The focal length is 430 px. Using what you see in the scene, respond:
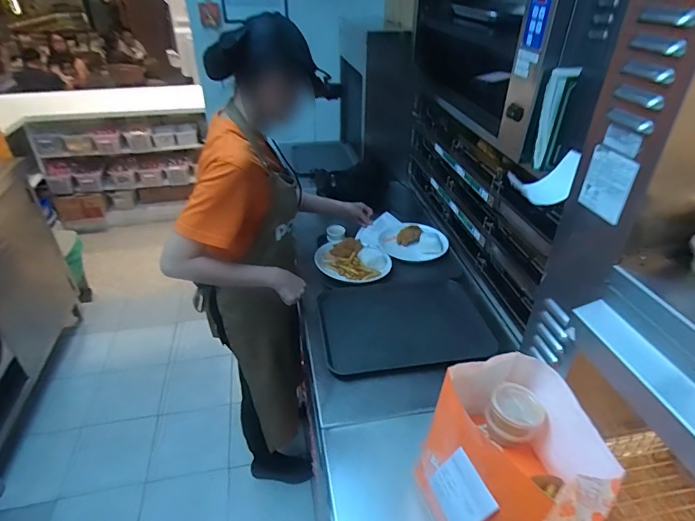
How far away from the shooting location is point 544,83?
0.787 m

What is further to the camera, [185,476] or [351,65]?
[351,65]

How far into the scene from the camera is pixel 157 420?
172.8cm

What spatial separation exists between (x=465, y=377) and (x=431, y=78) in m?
1.208

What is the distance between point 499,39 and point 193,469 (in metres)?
1.810

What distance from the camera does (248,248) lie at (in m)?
1.023

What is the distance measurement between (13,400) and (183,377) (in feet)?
1.890

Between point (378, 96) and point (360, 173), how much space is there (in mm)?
312

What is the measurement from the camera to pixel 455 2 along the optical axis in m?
1.340

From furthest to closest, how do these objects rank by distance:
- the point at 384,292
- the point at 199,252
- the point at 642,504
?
the point at 384,292
the point at 199,252
the point at 642,504

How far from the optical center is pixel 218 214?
35.84 inches

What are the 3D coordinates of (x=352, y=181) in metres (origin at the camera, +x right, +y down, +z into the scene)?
(0.019, -0.283, 1.541)

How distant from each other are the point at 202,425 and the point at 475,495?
1.426 metres

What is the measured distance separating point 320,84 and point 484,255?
0.625 metres

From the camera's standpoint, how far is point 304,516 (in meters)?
1.450

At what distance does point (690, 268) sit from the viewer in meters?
0.519

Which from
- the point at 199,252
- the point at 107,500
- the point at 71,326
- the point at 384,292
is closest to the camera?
the point at 199,252

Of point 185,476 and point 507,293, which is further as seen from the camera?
point 185,476

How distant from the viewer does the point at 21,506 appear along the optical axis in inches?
56.24

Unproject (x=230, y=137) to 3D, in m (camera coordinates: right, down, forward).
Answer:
(-0.251, -0.266, 0.934)

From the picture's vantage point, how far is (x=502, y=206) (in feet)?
3.456

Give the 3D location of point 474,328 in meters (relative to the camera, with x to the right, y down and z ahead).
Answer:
(0.314, 0.167, 1.061)

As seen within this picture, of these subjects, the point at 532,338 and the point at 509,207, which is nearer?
the point at 532,338
